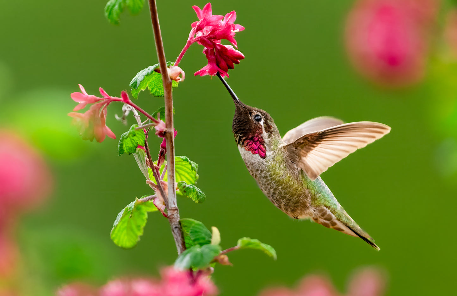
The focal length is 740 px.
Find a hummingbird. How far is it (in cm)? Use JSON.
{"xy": [300, 161], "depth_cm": 34.7}
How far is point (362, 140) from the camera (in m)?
0.314
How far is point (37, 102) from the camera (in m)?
0.229
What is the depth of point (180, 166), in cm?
28.5
